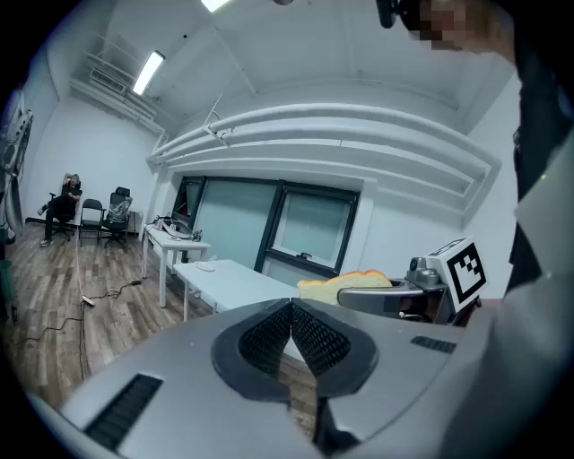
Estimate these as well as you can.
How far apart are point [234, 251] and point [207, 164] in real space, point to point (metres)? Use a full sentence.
A string stretched from point [234, 251] to point [207, 164] would measure 1.43 m.
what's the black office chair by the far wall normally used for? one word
Sitting
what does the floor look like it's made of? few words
Wood or wood-look planks
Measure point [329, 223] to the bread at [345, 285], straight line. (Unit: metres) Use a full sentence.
The straight-line distance between point [329, 223] and the bread at [345, 285] is 1.29 m.
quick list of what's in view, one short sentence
There are white tables, a few chairs, a seated person, a toaster with bread, a black-and-white marker, windows and overhead pipes.
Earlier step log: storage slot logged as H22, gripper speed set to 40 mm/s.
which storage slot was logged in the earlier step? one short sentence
The storage slot logged was H22.
